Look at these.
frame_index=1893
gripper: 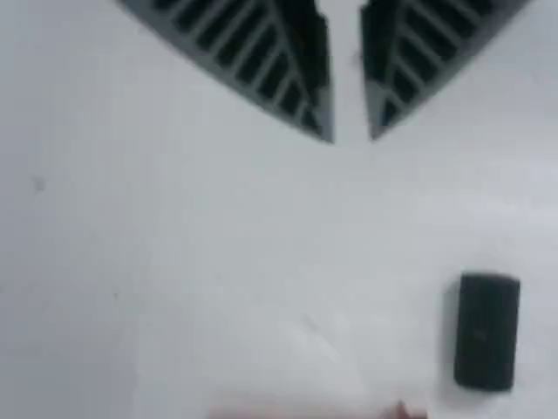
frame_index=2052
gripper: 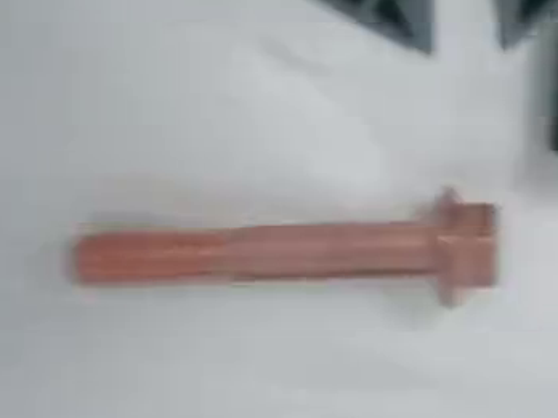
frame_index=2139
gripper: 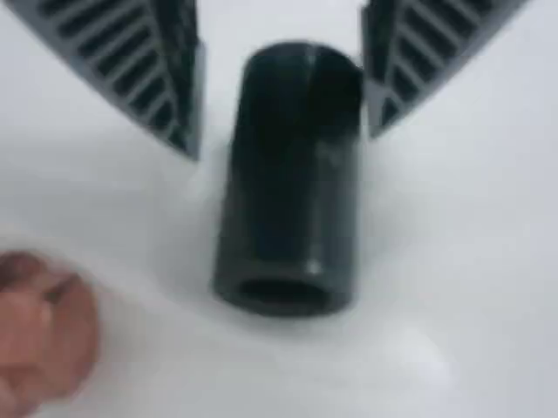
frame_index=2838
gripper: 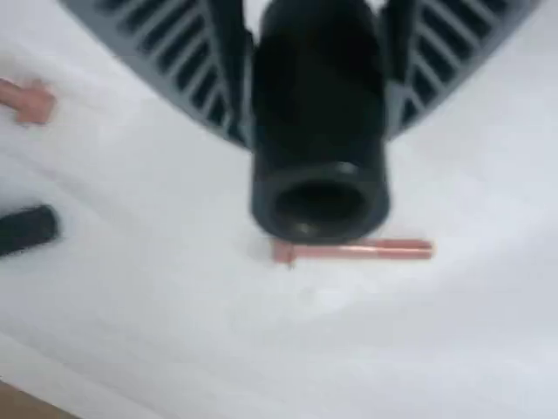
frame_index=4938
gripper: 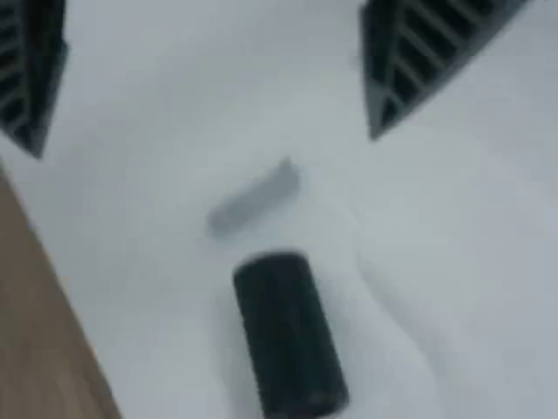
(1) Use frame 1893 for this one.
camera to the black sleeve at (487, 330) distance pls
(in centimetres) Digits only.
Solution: 23.4
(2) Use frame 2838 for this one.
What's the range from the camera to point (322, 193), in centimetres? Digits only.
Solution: 12.5
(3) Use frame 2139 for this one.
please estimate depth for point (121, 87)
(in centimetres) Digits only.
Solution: 7.7
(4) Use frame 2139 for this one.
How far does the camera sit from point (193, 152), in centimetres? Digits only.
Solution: 10.1
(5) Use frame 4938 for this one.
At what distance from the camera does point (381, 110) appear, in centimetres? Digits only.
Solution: 8.9
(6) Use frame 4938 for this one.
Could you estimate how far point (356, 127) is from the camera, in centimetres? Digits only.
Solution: 19.2
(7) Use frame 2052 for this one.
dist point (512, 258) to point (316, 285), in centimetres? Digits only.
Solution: 6.8
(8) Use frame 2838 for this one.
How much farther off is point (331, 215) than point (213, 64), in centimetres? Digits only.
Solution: 2.2
